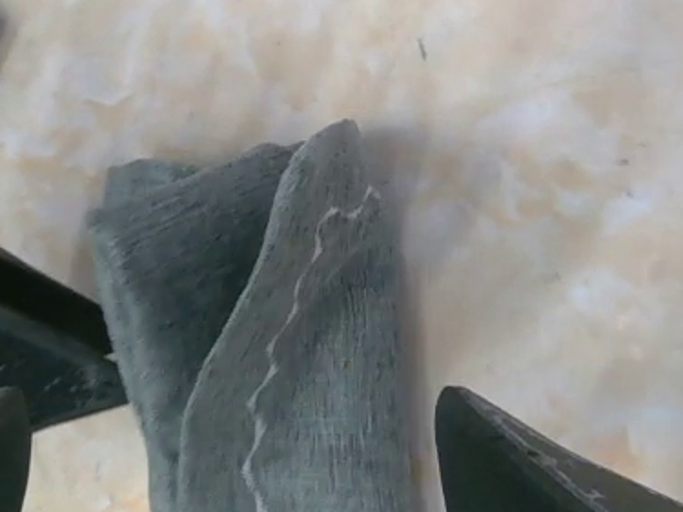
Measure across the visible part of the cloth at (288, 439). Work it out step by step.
True span: about 7.2 cm
Edge pixels: (150, 463), (402, 421)
Span in pixels = sqrt((402 - 150)^2 + (463 - 421)^2) = 255 px
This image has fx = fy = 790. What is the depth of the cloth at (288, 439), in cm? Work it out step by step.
Distance = focal length * true span / span in pixels = 790 * 7.2 / 255 = 22.3 cm
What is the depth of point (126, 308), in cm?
20.9
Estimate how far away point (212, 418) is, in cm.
21.3
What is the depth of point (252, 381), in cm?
21.3
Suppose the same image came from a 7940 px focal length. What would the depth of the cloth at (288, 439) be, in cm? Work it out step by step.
Distance = focal length * true span / span in pixels = 7940 * 7.2 / 255 = 224.2 cm
